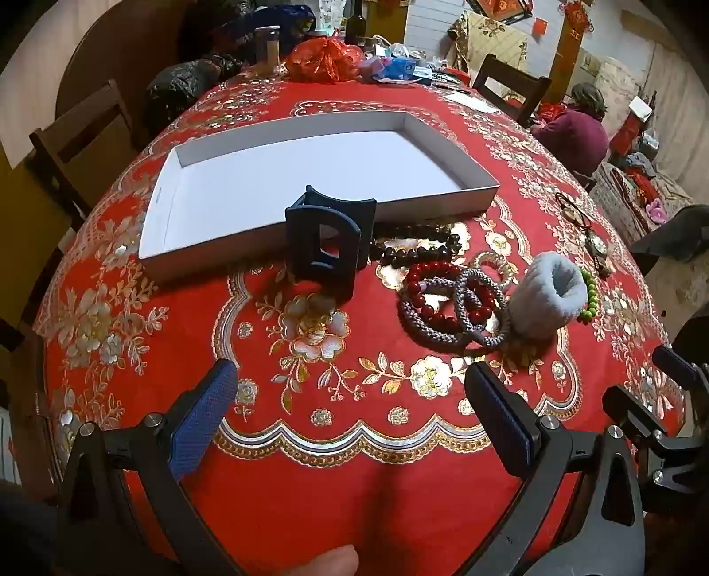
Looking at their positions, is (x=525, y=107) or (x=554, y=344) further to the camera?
(x=525, y=107)

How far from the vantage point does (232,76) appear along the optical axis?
78.3 cm

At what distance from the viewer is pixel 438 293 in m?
0.198

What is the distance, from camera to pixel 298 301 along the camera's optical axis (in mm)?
188

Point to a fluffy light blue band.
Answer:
(547, 297)

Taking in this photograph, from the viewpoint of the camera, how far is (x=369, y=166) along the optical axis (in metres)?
0.291

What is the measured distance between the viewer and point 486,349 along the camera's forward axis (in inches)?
6.86

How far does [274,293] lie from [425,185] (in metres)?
0.201

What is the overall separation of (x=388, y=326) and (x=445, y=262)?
0.072 meters

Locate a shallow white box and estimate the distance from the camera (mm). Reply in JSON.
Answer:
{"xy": [443, 197], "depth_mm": 223}

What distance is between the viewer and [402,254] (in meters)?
0.208

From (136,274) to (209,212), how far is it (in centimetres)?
9.4

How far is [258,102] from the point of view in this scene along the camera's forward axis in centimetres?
44.7

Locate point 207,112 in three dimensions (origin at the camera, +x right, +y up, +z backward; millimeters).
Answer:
(-302, 374, -426)

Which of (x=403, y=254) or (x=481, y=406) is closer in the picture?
(x=481, y=406)

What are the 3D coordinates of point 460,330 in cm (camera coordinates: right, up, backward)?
(7.5, -2.7, -17.4)

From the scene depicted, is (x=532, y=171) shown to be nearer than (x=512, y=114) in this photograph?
Yes

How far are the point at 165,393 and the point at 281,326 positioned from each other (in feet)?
0.311

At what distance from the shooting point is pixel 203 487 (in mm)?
112
